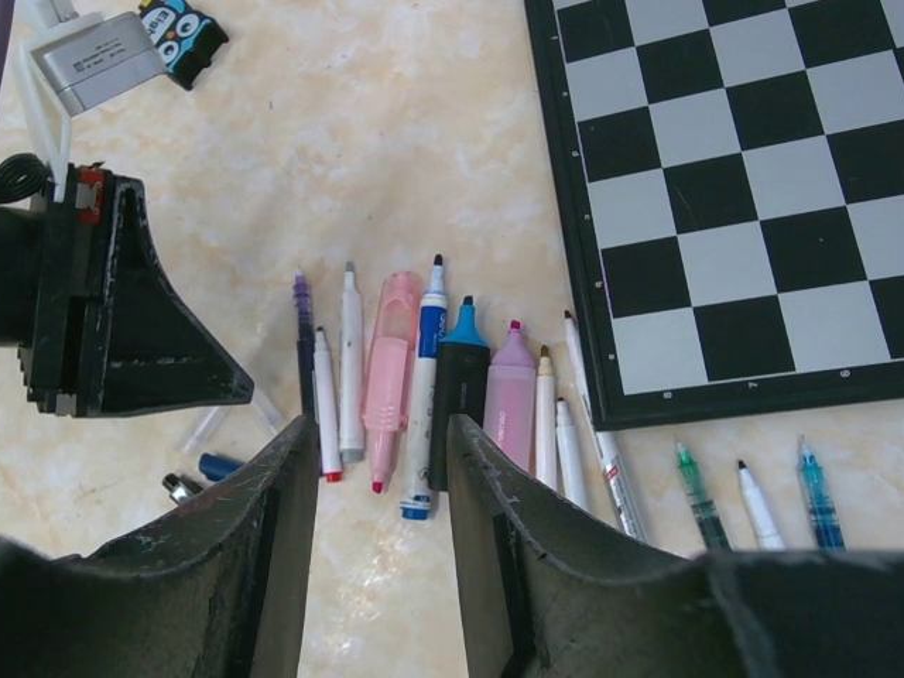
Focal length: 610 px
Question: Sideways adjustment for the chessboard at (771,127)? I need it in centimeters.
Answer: 18.1 centimeters to the right

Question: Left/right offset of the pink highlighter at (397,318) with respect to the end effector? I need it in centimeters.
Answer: 0.3 centimeters to the right

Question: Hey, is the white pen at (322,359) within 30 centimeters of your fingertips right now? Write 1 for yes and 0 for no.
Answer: 1

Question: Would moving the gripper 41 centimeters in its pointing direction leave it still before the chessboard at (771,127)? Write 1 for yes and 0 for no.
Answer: 0

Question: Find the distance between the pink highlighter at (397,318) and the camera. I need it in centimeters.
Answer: 32.9 centimeters

